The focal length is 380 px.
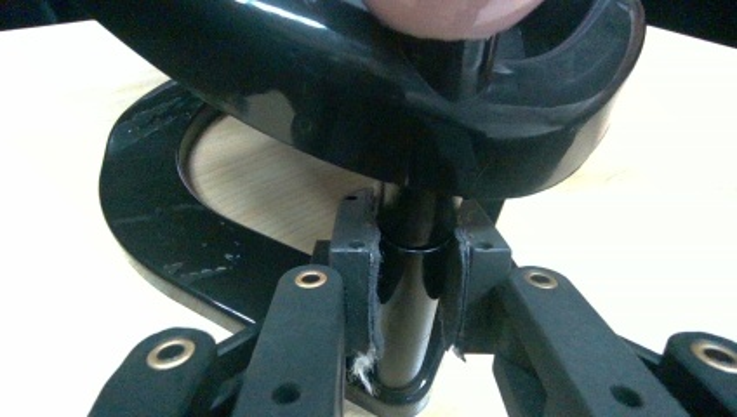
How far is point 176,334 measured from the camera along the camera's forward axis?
0.201ft

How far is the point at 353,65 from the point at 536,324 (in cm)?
5.1

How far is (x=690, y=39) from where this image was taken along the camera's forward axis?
41.7 centimetres

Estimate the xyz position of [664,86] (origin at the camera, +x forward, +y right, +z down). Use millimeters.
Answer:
(323, 256, -107)

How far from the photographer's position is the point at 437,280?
0.090 meters

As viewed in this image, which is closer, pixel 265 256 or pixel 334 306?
pixel 334 306

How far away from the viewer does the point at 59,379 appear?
5.10 inches

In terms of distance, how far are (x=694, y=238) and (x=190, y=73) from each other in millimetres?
232

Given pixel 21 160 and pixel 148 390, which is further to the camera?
pixel 21 160

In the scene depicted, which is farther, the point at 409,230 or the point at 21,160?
the point at 21,160

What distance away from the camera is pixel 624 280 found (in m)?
0.166

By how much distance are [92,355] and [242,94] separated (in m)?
0.132

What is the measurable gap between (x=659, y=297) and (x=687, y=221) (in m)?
0.064

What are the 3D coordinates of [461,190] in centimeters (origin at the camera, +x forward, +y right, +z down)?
(6.5, 1.6, -0.3)

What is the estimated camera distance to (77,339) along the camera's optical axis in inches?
5.54

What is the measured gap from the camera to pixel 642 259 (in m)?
0.176

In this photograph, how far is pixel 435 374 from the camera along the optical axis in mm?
118
